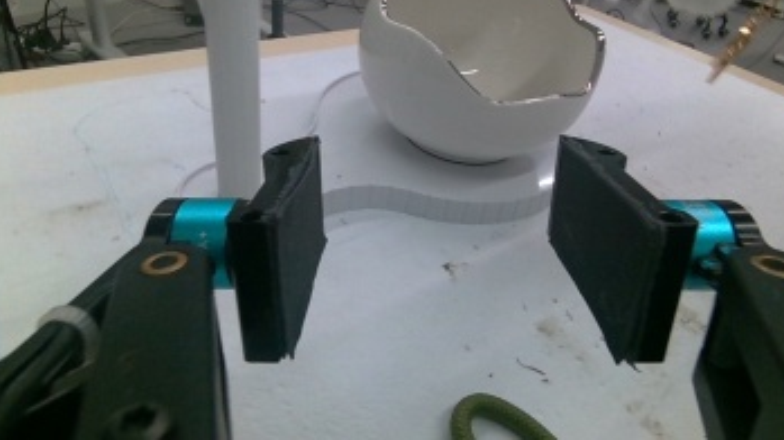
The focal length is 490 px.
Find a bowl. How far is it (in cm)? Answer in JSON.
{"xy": [484, 50], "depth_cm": 33.0}
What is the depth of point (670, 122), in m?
0.415
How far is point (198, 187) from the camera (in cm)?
23.9
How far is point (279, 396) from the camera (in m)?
0.172
